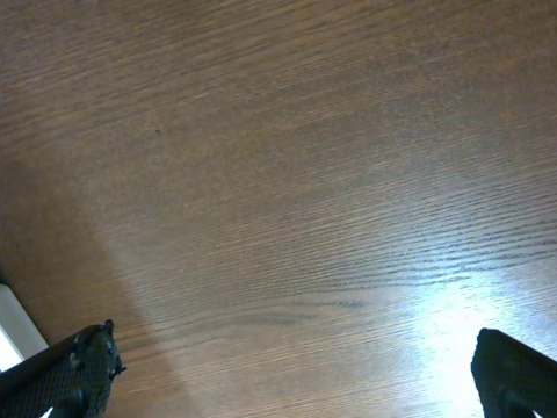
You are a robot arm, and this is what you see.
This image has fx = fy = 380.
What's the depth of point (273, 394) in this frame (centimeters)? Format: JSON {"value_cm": 29.8}
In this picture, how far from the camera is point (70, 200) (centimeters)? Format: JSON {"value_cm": 25.8}
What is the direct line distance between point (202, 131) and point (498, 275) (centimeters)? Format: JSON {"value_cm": 22.4}
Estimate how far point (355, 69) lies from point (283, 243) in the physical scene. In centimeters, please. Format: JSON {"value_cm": 12.1}
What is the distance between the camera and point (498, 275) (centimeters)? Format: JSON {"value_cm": 25.7}
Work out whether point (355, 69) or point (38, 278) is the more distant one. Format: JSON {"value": "point (38, 278)"}
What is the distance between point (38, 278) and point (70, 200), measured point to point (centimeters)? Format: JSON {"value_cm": 6.8}
